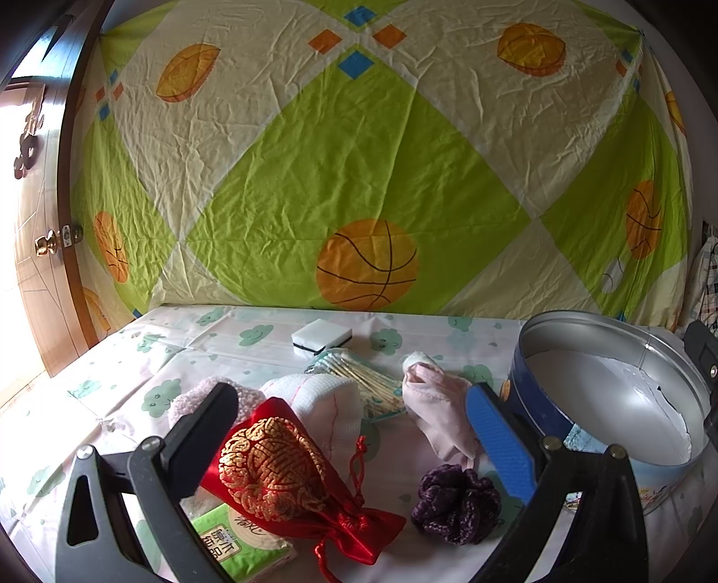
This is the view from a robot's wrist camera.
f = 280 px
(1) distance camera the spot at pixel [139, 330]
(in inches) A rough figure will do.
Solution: 15 inches
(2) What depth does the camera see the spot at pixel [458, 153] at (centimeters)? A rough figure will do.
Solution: 29 centimeters
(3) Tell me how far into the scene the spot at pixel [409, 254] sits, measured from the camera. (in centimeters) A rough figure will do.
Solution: 37 centimeters
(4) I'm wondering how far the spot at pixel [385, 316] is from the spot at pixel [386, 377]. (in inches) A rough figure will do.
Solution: 7 inches
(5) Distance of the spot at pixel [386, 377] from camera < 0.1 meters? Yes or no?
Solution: no
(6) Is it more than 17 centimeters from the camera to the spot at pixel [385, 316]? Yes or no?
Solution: yes
